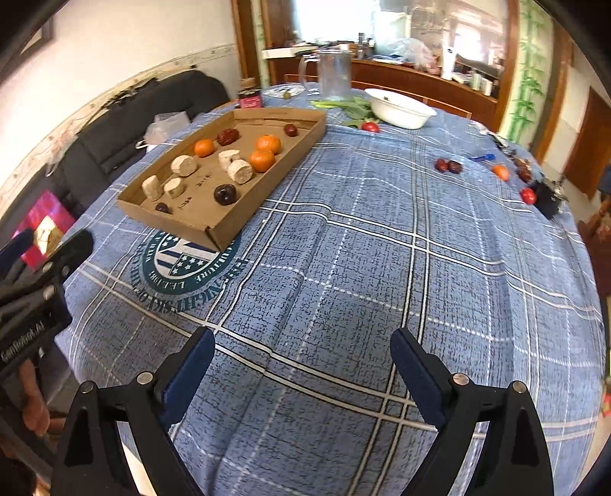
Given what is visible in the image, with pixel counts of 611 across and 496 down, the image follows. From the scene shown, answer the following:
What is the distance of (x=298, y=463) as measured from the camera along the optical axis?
0.364 feet

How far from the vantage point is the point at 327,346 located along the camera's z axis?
0.532ft

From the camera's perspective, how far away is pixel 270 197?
0.867 ft

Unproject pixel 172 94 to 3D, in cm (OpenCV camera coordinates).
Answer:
(-70.4, -91.7, 87.4)

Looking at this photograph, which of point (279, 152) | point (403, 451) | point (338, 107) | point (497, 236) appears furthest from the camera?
point (338, 107)

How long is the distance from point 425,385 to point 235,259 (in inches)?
7.38

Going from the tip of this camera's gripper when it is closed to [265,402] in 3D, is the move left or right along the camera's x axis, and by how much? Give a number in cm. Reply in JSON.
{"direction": "left", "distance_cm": 2.6}

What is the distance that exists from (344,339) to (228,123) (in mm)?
449

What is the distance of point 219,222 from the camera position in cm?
19.4

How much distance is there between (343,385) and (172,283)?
0.18 m

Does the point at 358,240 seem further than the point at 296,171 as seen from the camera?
No

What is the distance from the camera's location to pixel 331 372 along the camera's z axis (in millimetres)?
150

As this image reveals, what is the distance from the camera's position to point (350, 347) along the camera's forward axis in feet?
0.53

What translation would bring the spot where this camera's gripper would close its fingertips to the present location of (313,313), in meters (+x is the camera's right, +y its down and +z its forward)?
(0.008, 0.002, 0.050)

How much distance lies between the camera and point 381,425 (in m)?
0.12

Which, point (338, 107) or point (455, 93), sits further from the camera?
point (455, 93)

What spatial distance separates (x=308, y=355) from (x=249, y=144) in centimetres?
33.6

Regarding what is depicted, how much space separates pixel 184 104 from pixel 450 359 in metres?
1.46

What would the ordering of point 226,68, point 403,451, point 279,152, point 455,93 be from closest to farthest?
point 403,451 → point 279,152 → point 455,93 → point 226,68

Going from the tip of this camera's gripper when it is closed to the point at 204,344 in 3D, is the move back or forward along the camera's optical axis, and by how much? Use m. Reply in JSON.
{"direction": "back", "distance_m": 0.037}

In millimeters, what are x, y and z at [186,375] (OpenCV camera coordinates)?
(-43, 42, 73)

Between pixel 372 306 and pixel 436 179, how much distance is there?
0.23 metres

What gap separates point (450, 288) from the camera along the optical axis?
0.595ft

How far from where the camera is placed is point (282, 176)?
0.909 ft

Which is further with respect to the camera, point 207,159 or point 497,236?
point 207,159

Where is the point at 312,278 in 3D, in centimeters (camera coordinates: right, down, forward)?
(0.9, 1.3, 19.7)

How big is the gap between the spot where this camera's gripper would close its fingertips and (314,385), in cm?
5.1
